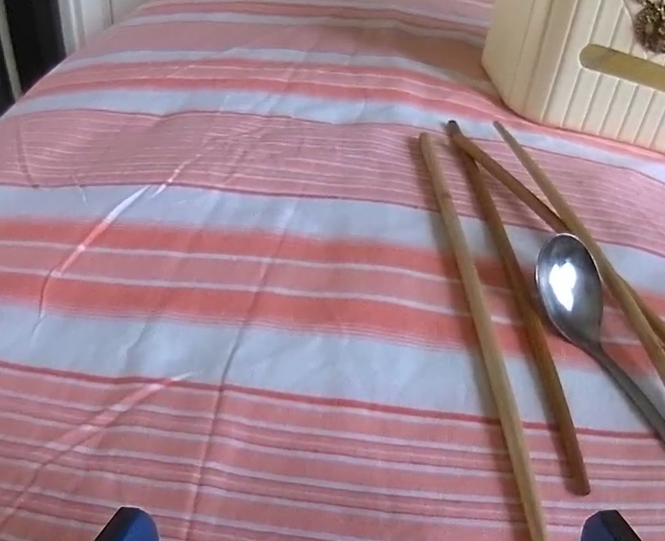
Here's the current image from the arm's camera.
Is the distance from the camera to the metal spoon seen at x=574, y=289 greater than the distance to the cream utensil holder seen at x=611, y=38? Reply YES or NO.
NO
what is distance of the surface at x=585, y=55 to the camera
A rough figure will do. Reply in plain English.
Along the camera's viewing axis, the surface at x=585, y=55 is 0.29 m out.
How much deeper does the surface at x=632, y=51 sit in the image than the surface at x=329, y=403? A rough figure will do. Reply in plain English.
Relative to the surface at x=329, y=403, the surface at x=632, y=51 is further back by 0.12 m.
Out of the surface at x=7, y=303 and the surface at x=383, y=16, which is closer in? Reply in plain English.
For the surface at x=7, y=303 versus the surface at x=383, y=16, closer to the camera is the surface at x=7, y=303.
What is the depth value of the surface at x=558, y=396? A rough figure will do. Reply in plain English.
The surface at x=558, y=396 sits 0.16 m from the camera.
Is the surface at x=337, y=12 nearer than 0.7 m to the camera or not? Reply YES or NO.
YES
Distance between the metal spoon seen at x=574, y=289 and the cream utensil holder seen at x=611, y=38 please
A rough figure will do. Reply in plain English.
A string stretched from the metal spoon seen at x=574, y=289 to the cream utensil holder seen at x=611, y=38 would measure 0.20 m.
